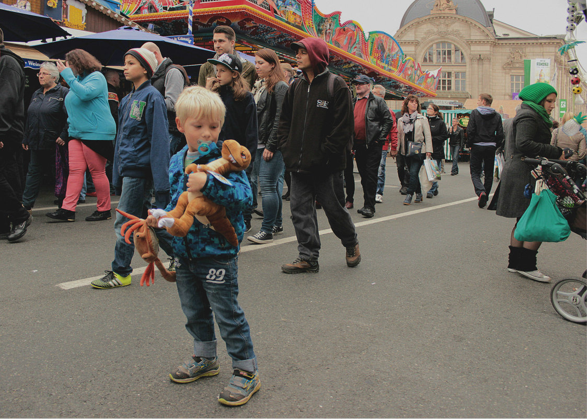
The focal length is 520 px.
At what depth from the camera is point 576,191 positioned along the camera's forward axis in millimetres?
3621

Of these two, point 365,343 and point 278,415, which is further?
point 365,343

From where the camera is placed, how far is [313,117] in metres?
4.35

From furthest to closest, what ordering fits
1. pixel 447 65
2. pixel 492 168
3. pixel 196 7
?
pixel 447 65, pixel 196 7, pixel 492 168

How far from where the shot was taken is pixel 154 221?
83.1 inches

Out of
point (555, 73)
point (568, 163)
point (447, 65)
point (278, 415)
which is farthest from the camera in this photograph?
point (447, 65)

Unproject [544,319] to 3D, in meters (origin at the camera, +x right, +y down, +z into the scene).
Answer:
(1.70, 0.74, 3.50)

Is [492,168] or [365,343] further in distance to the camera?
[492,168]

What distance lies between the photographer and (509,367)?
2.76 metres

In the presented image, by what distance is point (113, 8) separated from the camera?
13969mm

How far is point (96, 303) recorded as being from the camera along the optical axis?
3557mm

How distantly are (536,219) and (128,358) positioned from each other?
9.59ft

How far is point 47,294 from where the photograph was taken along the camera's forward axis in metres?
3.74

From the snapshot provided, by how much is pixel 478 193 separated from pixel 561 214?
17.3 feet

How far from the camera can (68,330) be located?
10.2 ft

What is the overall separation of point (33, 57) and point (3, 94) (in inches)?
157

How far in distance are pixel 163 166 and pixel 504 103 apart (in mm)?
58012

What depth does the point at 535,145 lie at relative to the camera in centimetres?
429

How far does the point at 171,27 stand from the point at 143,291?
10979 millimetres

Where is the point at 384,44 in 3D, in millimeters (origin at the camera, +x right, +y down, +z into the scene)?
(3509, -6315, 19844)

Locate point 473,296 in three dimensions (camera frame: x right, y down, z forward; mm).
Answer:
(1370, 659, 3930)

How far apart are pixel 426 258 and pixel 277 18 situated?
338 inches

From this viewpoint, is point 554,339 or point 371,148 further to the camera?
point 371,148
